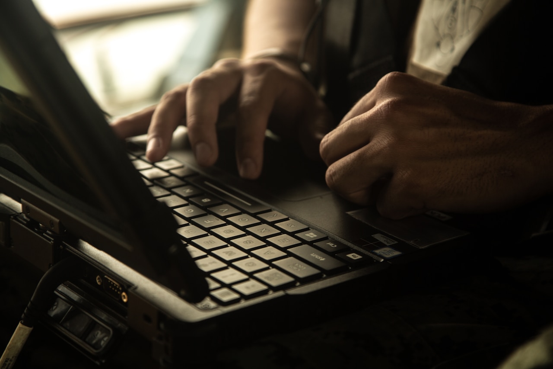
How far is the laptop keyboard @ 242,236 located from the spot at pixel 391,300? Tell me briefly.

Around 13.1 cm.

Now find how far the spot at pixel 285,129 is from the spot at pixel 276,303. Tell me briefly.

Estimated: 38.8 cm.

Is the laptop keyboard in front of the spot at pixel 83,126, as seen from the camera? Return a boolean.

False

what depth is the spot at pixel 285,129 at
Answer in a sentence.

It's roughly 93.7 cm from the lens.

What's the camera depth reading for the spot at pixel 276,303? Answer in a sentence.

That's 57.9 cm.

From the viewpoint of this shot, is the spot at pixel 391,300 under 34 cm away? Return a boolean.

False

